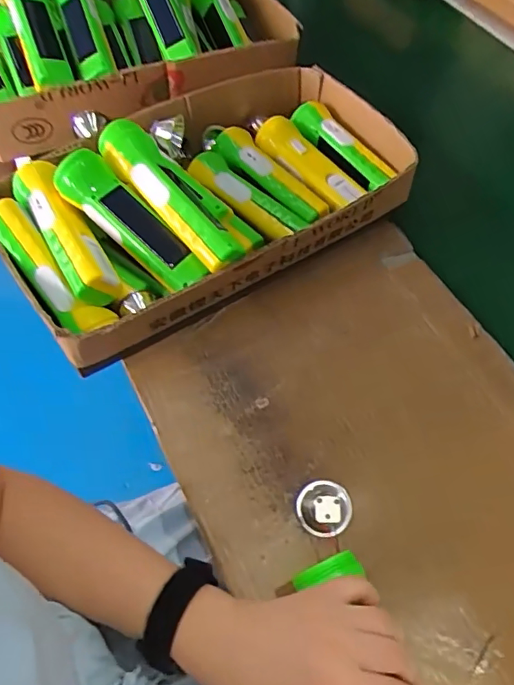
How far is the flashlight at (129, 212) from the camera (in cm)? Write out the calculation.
Opposite edges: (64, 158), (185, 287)
Physical size ≈ 16.6 cm
Apparent size = √((185 − 64)² + (287 − 158)²) = 177 px
Focal length ≈ 530 px
Distance from the camera = focal length × physical size / apparent size = 530 × 16.6 / 177 = 49.7 cm
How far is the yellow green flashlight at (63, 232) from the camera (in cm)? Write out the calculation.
Opposite edges: (25, 161), (109, 303)
Physical size ≈ 15.4 cm
Apparent size = √((109 − 25)² + (303 − 161)²) = 165 px
Distance from the camera = focal length × physical size / apparent size = 530 × 15.4 / 165 = 49.5 cm
